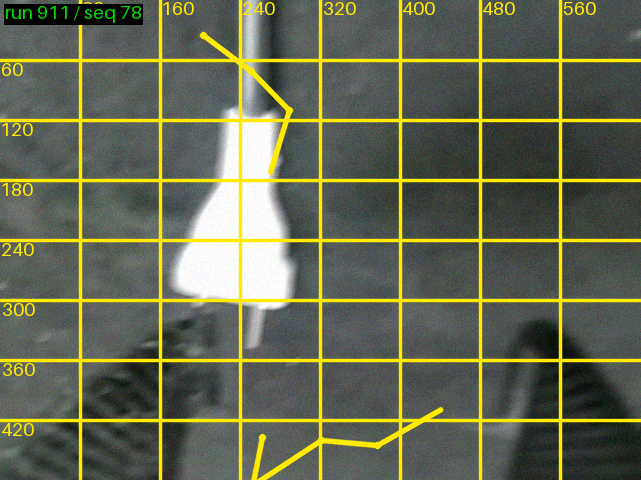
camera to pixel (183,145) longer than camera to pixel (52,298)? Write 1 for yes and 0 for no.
0
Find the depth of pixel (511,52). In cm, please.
The camera's distance to pixel (511,52) comes out to 11.9 cm.
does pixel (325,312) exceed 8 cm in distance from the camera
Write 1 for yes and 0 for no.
1
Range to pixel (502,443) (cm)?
Pixel (502,443) sits 18.3 cm from the camera.
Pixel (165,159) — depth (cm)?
The photo places pixel (165,159) at a depth of 13.5 cm.
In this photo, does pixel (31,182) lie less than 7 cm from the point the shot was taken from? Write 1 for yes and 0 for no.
0
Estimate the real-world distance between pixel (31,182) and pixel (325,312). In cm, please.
Between pixel (31,182) and pixel (325,312), the distance is 6.9 cm.
